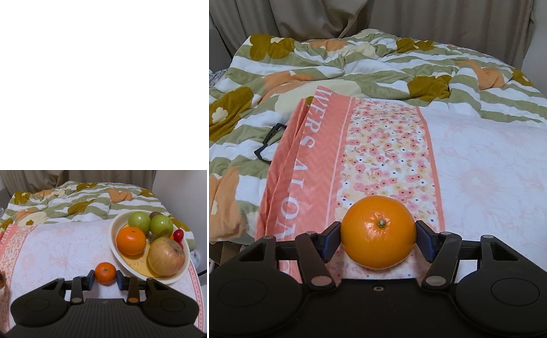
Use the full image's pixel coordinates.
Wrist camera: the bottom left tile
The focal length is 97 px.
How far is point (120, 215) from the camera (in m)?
0.218
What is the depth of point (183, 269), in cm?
14.1
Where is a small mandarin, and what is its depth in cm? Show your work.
Pixel: (105, 272)
Endpoints: (105, 261), (105, 284)
Apparent size = 284 - 261 = 23 px
Physical size ≈ 3.3 cm
Distance = focal length · physical size / apparent size = 97 · 3.3 / 23 = 13.9 cm
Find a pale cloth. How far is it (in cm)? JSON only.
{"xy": [58, 254], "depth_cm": 19.7}
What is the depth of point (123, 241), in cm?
16.7
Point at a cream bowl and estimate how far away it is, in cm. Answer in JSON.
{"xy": [114, 242], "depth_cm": 17.9}
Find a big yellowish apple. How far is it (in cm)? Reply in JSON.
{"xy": [166, 256], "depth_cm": 12.3}
